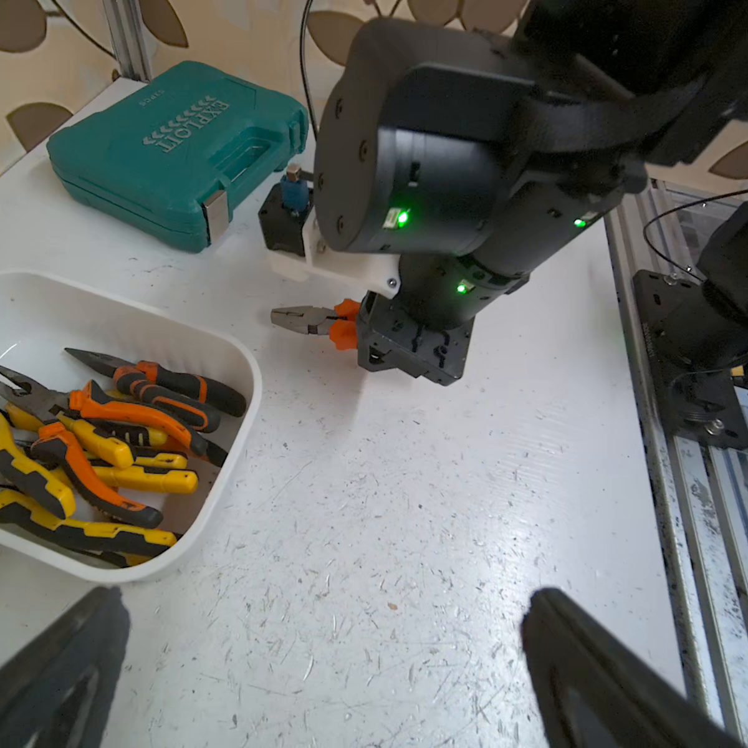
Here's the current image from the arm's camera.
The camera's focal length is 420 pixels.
<question>Relative to the dark tool handle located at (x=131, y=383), is steering to the right a move toward or away from it?
(a) toward
(b) away from</question>
<answer>(b) away from</answer>
<question>If horizontal pixel positions are counted from the image's left edge, is the dark tool handle's value larger or smaller than the gripper's?
(a) larger
(b) smaller</question>
<answer>(b) smaller</answer>
<question>If the camera swivels sideways, in which direction, right or left, does the white storage box located at (x=11, y=318) get centred before it is lost?
(a) left
(b) right</question>
<answer>(a) left</answer>
